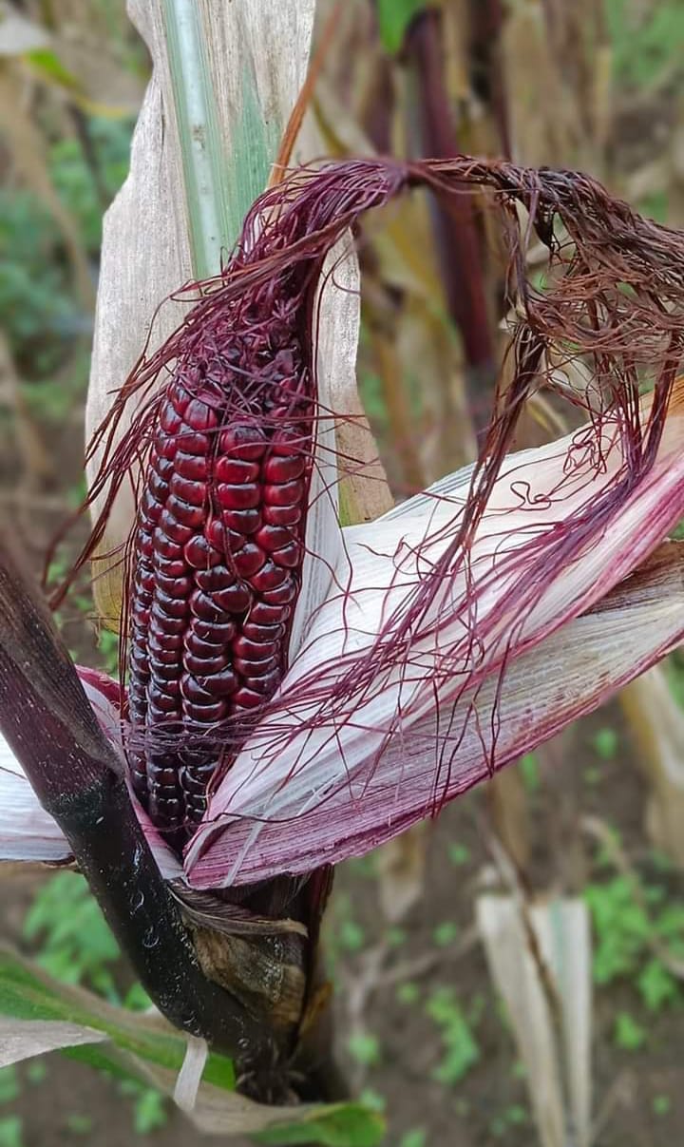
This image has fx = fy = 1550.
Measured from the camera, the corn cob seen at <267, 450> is 15 in away.
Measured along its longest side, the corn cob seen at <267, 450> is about 7 in.
